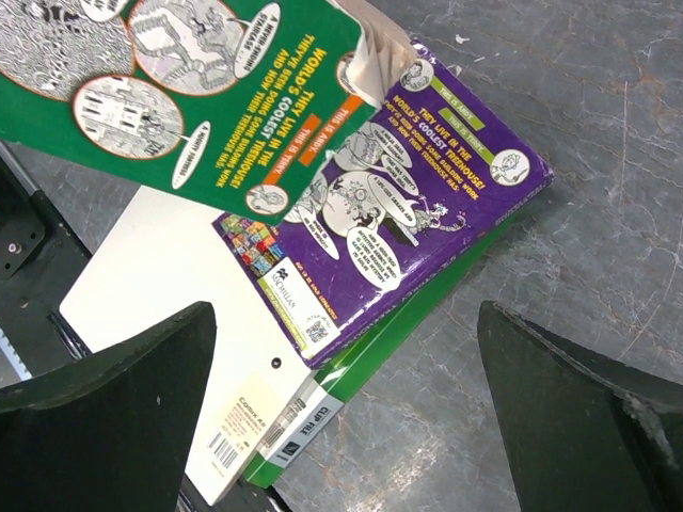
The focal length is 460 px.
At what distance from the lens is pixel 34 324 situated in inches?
17.14

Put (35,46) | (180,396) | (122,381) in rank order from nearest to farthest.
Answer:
(122,381), (180,396), (35,46)

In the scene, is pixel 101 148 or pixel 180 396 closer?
pixel 180 396

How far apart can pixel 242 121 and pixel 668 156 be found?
0.281 meters

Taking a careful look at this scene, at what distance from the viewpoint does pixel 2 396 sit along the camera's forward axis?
7.6 centimetres

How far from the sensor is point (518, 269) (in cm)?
32.4

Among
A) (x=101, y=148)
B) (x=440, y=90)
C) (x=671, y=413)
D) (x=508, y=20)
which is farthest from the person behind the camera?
(x=508, y=20)

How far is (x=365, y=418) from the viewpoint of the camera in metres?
0.344

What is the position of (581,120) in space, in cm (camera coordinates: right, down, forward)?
(17.0, -9.6, 32.2)

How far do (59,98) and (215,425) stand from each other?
24.5cm

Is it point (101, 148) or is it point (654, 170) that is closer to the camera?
point (101, 148)

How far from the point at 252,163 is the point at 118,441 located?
0.548 feet

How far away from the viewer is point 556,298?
31.5 cm

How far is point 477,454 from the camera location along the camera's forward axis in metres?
0.319

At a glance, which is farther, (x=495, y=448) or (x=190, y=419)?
(x=495, y=448)

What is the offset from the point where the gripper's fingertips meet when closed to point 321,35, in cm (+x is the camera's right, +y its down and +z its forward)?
(-0.9, -10.6, 3.6)

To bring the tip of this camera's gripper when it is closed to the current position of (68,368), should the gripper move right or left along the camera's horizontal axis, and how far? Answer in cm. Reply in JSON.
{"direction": "left", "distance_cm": 5.6}

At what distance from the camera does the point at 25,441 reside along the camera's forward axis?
0.063 metres

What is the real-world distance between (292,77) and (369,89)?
0.034 meters

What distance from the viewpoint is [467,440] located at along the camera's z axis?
0.322m

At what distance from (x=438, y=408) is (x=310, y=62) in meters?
0.248

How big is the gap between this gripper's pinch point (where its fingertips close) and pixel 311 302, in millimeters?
162

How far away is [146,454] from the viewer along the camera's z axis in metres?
0.099

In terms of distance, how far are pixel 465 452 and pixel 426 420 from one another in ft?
0.112

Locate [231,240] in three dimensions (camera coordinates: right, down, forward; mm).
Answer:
(-80, -11, 338)

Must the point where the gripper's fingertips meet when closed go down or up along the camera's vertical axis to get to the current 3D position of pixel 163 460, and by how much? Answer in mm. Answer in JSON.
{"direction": "down", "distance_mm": 30}

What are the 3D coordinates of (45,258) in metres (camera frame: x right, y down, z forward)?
(-0.282, 0.003, 0.442)
